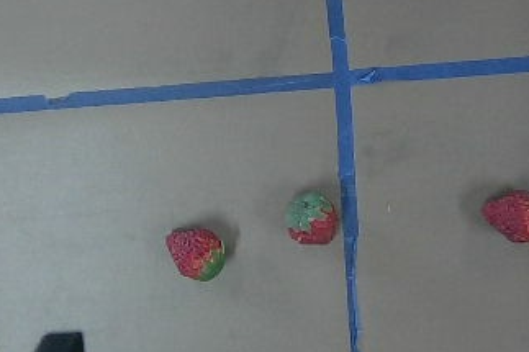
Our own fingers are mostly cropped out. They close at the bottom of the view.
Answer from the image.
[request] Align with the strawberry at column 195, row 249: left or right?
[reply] Left.
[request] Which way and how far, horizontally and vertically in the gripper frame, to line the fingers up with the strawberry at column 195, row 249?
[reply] Left by 0.051 m / down by 0.082 m.
